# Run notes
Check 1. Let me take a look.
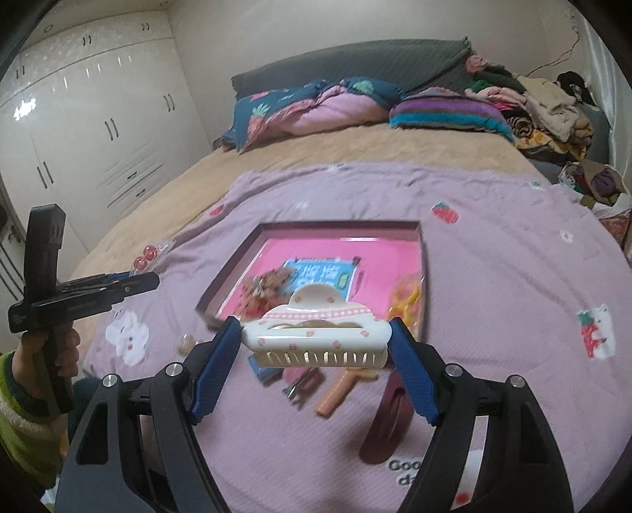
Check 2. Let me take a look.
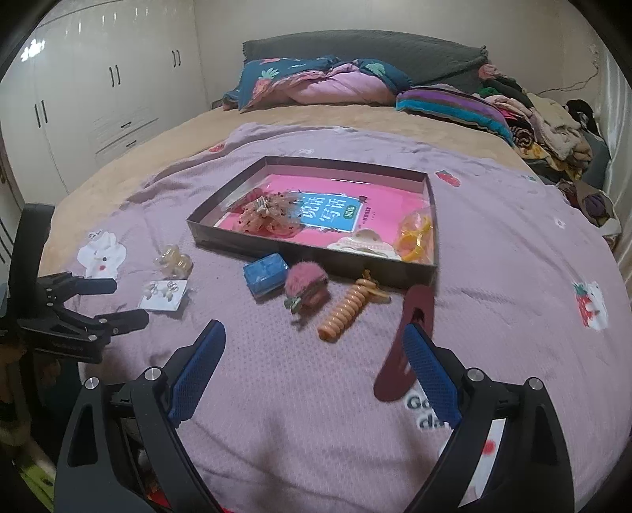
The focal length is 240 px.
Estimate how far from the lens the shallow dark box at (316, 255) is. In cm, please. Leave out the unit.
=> 24.3
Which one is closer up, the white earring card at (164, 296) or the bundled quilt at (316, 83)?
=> white earring card
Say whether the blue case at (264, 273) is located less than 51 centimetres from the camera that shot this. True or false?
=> true
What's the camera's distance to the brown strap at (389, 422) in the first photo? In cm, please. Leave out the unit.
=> 18.4
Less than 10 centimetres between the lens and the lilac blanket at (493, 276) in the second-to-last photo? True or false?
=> false
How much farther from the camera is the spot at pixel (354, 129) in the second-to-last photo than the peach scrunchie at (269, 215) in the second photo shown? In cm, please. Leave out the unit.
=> 81.7
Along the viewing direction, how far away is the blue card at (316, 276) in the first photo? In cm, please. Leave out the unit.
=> 37.3
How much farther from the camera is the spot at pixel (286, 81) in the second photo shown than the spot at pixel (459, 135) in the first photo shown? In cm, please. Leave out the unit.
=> 23.5
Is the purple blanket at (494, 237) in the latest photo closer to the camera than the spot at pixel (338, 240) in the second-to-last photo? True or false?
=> true
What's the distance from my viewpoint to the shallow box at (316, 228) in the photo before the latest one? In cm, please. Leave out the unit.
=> 44.3
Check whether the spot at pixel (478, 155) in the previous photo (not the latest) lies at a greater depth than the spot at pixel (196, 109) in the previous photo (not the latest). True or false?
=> false
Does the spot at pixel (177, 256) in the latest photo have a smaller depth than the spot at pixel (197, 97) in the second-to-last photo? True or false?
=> true
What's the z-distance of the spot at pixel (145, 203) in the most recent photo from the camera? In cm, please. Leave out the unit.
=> 42.8
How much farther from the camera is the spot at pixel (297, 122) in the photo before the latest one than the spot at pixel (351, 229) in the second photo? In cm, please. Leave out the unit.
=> 86.8
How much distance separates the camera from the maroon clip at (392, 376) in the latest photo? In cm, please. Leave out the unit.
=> 16.9
